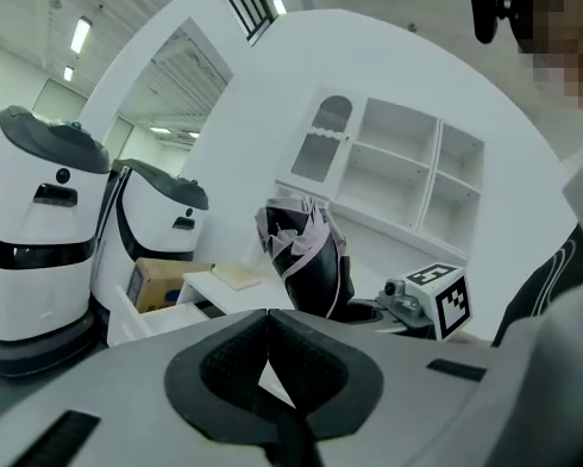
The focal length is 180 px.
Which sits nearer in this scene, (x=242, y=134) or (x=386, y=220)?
(x=386, y=220)

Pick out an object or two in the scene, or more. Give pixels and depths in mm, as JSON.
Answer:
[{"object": "umbrella", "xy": [307, 254], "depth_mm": 167}]

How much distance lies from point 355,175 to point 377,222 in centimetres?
38.4

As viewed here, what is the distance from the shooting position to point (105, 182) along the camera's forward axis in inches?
20.70

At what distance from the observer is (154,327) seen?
48.2cm

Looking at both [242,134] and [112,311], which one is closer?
[112,311]

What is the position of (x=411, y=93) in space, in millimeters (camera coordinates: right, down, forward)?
(943, -1032, 1041)

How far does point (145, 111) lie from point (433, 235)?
6.513 meters

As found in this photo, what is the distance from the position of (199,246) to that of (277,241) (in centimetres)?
140.7

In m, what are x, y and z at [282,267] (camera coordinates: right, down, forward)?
(-0.008, 0.033, 0.174)

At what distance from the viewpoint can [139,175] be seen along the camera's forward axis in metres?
0.722

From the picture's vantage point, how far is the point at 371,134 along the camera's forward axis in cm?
108.6

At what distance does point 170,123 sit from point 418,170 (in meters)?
5.480

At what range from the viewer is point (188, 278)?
0.591 metres

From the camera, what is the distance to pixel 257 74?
1.435 meters

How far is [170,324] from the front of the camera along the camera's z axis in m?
0.559

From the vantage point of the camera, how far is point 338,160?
34.32 inches
